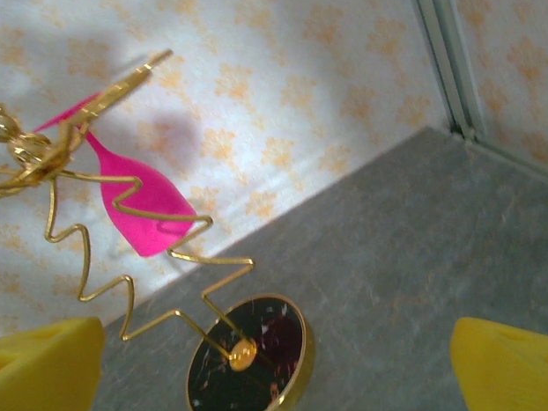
Please tell me the depth of the point at (395,354) as seen from the camera. A rough figure will do. Reply in plain English.
Answer:
The distance between the lens and the point at (395,354) is 313 millimetres.
How far into the scene is the point at (110,213), counting from the camera? A rough figure will do. Reply in plain English.
Answer:
Measured from the camera, the point at (110,213) is 367 millimetres away.
Any idea how far the point at (110,213) is from the point at (224,268)? A rough figure will do. Reply in plain English.
Answer:
A straight line from the point at (110,213) to the point at (224,268) would be 233 millimetres long.
